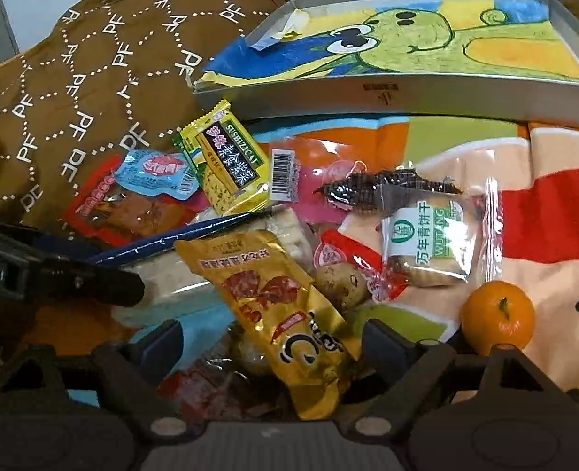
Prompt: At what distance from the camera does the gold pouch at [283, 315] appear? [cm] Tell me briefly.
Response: 13.0 cm or so.

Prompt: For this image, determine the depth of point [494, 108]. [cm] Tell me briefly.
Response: Roughly 18.9 cm.

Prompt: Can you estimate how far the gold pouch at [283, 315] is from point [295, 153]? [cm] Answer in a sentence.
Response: It comes to 13.1 cm.

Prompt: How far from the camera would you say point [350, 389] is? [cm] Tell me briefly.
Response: 12.9 cm from the camera.

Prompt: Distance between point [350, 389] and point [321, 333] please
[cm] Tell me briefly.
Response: 2.7 cm or so.

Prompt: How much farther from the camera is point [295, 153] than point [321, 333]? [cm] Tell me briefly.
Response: Around 9.8 cm, I think.

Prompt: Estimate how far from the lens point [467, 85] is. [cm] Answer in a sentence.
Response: It's roughly 18.4 cm from the lens.

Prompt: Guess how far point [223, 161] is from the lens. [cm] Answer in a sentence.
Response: It's 24.8 cm away.

